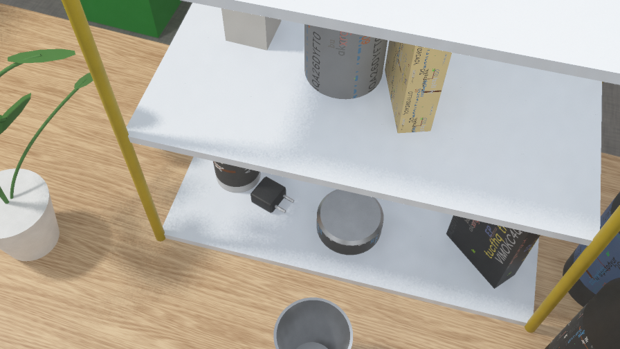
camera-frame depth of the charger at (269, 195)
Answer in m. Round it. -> 0.85 m
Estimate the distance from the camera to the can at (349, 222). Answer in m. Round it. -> 0.81 m
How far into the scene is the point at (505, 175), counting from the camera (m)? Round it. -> 0.64 m
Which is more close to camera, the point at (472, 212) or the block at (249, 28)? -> the point at (472, 212)
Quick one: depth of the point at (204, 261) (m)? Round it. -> 0.83 m
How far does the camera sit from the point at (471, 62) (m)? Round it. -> 0.73 m
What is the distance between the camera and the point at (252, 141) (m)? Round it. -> 0.66 m
